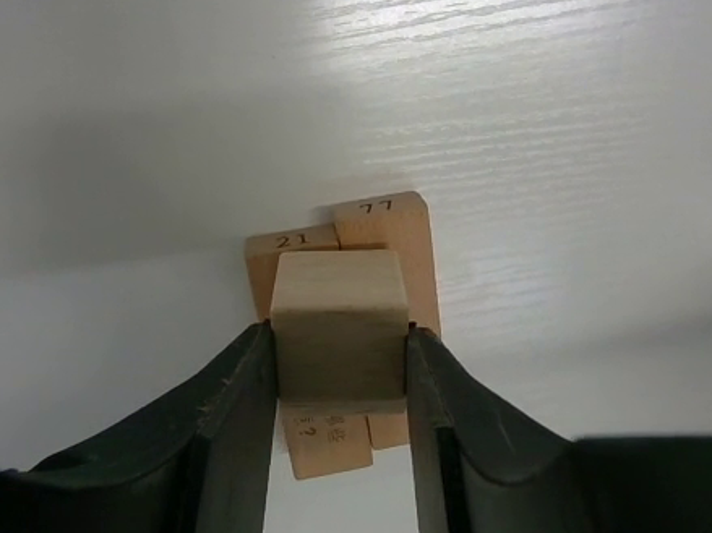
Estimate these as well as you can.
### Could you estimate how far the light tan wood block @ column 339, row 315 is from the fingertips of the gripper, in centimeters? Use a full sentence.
Distance from the claw tips to the light tan wood block @ column 339, row 315 is estimated at 1.4 cm.

